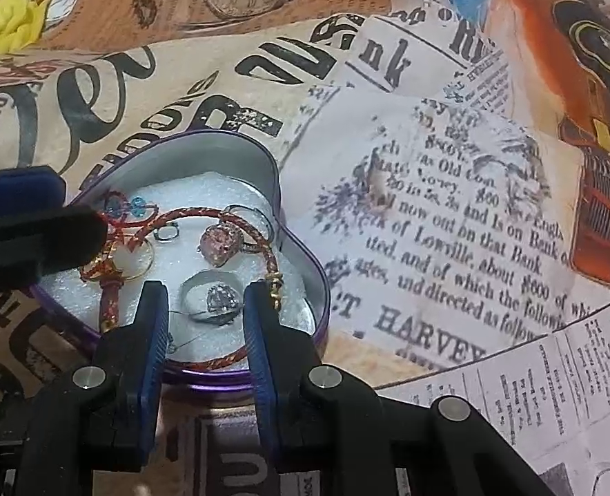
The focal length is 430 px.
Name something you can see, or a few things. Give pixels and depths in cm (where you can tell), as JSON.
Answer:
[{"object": "red-and-gold cord bracelet", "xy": [205, 214]}, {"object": "clear-stone ring", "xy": [216, 300]}, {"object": "heart-shaped purple tin", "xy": [268, 177], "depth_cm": 15.8}, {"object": "pink-stone ring", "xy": [221, 244]}]

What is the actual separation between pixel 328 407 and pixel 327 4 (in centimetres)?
36.3

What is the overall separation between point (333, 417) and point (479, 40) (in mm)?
314

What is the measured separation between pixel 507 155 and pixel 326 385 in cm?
17.2

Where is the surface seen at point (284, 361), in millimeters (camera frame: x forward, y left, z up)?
(91, 4, -25)

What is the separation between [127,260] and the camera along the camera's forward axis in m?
0.140

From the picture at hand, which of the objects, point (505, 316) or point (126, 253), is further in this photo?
point (505, 316)

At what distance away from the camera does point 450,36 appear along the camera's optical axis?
11.02 inches

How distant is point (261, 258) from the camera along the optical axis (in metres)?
0.148

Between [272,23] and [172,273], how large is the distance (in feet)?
0.981

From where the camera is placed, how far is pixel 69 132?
214mm

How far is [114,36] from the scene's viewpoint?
39.3 centimetres

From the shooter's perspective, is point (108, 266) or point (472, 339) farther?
point (472, 339)

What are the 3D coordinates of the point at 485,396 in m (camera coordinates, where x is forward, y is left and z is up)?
(0.149, -0.072, -0.058)

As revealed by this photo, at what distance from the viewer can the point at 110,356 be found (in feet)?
0.278

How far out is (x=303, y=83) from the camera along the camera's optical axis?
20.6cm

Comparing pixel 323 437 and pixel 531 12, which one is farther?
pixel 531 12

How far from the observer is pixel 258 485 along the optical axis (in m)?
0.128
